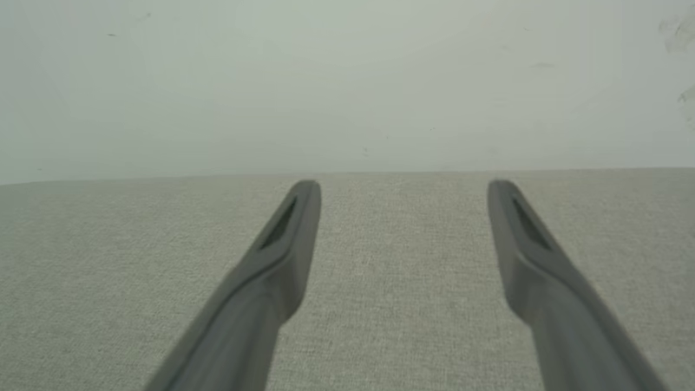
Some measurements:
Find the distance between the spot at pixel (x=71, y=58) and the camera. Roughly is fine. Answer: 73 cm.
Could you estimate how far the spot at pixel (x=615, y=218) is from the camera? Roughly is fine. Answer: 34 cm.
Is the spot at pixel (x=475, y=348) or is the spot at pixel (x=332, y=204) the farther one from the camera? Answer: The spot at pixel (x=332, y=204).
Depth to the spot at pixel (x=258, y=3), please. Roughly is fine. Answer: 61 cm.
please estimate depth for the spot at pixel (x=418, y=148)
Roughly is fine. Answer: 66 cm.
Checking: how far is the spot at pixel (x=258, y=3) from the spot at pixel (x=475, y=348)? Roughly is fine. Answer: 55 cm.
